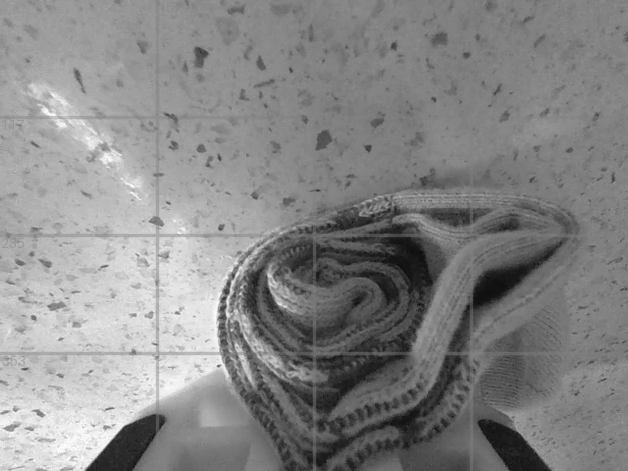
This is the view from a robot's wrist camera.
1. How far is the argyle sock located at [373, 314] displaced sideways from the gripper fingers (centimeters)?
right by 1.1
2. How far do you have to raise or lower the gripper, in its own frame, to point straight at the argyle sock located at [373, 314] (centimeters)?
up by 2.3
